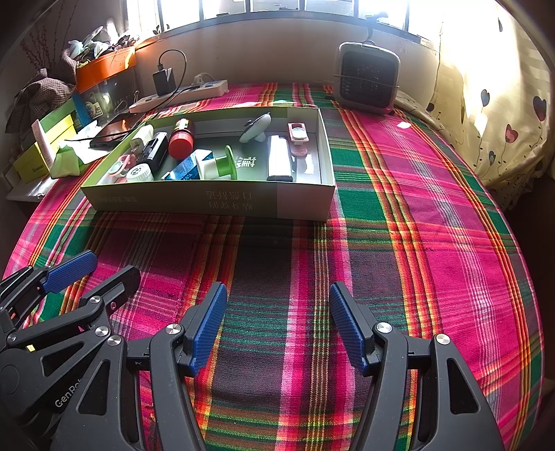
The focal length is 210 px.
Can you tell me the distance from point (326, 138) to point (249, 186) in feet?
0.284

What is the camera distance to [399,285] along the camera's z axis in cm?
12.4

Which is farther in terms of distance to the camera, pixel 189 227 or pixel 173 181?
pixel 189 227

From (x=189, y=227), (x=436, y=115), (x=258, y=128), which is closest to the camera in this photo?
(x=189, y=227)

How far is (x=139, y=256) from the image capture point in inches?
5.58

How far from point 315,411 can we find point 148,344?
8.8 cm

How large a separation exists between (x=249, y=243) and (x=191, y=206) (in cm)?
5.6

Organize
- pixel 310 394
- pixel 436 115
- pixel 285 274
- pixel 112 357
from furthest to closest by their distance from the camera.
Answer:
pixel 436 115 → pixel 285 274 → pixel 310 394 → pixel 112 357

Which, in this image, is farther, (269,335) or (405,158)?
(405,158)

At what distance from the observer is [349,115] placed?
0.303 metres

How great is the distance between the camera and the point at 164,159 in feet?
0.720

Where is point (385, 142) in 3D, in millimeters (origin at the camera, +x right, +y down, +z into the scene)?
(151, -124, 246)

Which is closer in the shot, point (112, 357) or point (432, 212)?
point (112, 357)

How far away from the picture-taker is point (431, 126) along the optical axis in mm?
333

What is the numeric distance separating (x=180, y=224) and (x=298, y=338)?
0.122 m

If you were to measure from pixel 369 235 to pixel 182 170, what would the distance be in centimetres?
16.9

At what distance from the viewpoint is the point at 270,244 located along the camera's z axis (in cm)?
14.7

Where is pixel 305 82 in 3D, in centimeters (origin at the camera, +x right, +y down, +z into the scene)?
(7.9, -40.0, 46.2)

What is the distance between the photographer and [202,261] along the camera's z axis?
0.139 m

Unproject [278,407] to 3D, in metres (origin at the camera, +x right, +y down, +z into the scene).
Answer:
(0.001, 0.090, 0.083)

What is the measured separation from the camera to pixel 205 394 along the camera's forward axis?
0.282 feet

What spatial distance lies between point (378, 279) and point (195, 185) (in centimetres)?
14.0

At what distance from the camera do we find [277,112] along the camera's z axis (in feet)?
0.738
